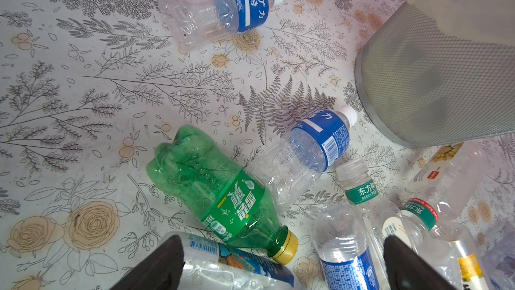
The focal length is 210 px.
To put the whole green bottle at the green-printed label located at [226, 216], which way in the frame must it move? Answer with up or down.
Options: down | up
down
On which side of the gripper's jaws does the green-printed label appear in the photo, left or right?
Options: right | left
left
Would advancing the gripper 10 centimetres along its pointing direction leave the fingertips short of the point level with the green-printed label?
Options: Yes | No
No
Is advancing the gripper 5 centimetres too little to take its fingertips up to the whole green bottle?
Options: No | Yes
Yes
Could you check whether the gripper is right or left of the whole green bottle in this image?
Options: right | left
right
